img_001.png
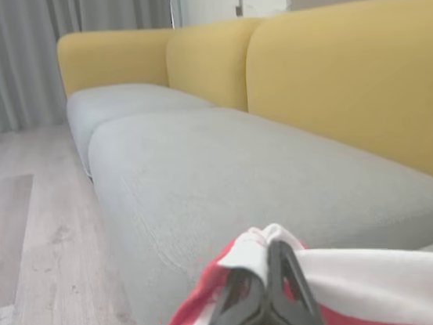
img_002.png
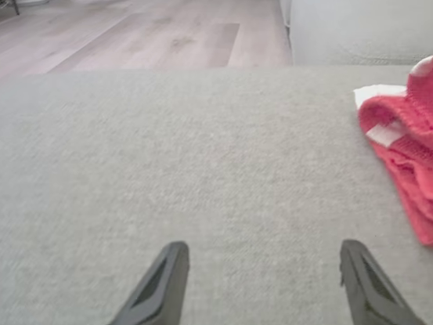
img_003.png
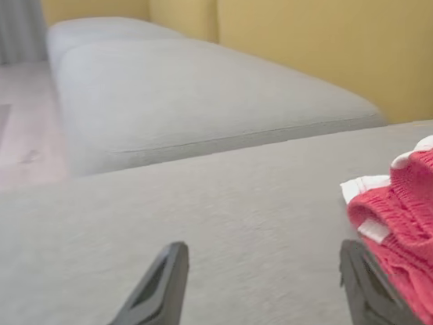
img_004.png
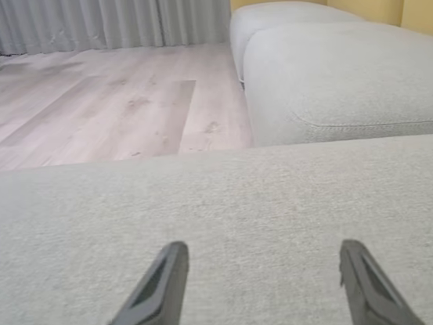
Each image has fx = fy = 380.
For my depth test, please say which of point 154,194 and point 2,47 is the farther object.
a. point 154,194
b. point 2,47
b.
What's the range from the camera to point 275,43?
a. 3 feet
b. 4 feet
b.
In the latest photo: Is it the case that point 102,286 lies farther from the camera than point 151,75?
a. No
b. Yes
a.
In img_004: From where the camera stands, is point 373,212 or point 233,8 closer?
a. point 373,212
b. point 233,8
a.
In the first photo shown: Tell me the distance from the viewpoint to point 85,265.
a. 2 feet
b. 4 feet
b.
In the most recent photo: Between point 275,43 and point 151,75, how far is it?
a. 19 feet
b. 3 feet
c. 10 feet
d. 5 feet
d.
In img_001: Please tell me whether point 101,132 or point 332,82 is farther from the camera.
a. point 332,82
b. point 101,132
b.
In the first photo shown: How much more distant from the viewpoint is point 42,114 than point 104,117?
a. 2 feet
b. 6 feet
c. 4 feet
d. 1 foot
b.
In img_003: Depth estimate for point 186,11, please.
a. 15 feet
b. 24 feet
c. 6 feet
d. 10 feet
c.
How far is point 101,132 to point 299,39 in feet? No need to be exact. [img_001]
2 feet.
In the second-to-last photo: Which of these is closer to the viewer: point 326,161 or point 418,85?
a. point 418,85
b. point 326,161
b.
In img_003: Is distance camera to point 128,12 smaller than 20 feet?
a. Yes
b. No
a.
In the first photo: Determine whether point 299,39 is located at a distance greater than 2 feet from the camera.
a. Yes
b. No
a.
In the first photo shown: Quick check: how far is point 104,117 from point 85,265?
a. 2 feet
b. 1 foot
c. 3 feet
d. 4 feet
a.
